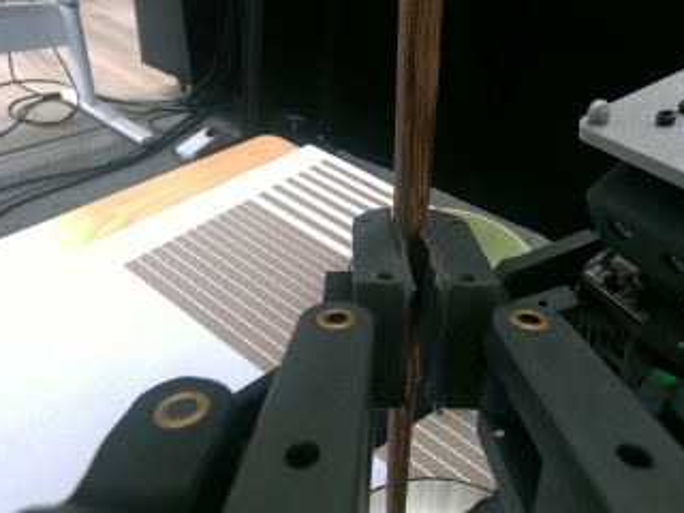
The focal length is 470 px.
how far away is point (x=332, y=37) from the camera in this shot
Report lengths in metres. Maybe 1.439 m.
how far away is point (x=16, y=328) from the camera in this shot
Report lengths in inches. Point (x=16, y=328) sits about 13.9 in away.
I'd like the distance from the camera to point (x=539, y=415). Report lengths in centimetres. It's roughly 5.7 cm from the lens.
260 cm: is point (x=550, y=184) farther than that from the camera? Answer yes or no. No
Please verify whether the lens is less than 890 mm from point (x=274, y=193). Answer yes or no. Yes
